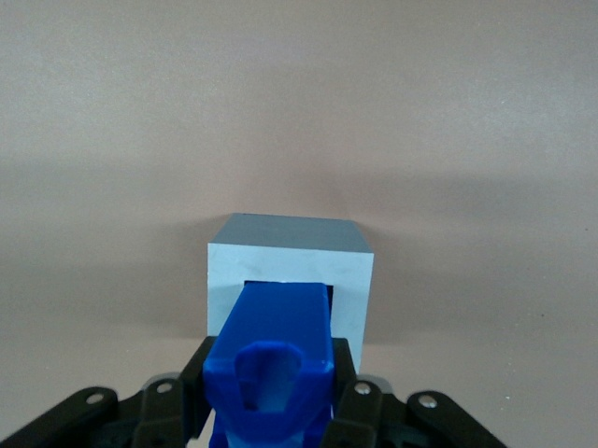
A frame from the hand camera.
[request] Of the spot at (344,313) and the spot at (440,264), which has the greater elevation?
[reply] spot at (344,313)
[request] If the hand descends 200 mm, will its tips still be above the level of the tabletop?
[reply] No
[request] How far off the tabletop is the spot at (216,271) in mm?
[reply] 82
